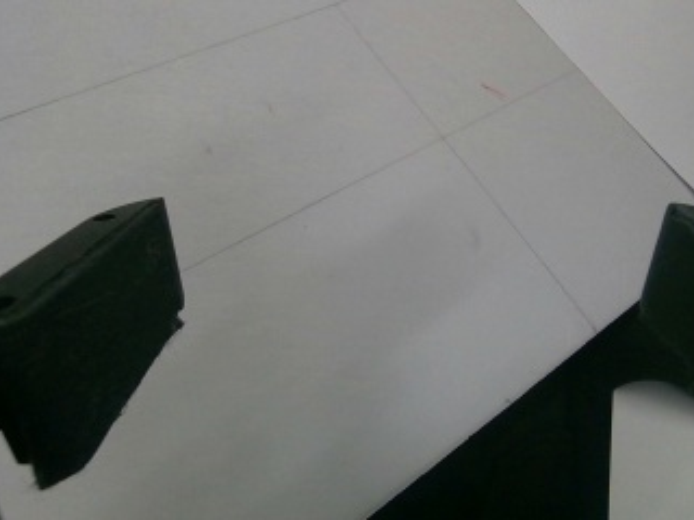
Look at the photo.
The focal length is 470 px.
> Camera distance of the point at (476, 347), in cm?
17.9
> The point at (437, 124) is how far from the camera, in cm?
21.7
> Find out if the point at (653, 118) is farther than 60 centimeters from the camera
No.
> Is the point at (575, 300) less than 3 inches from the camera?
No.
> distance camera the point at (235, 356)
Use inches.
6.7
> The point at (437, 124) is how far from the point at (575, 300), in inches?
3.9
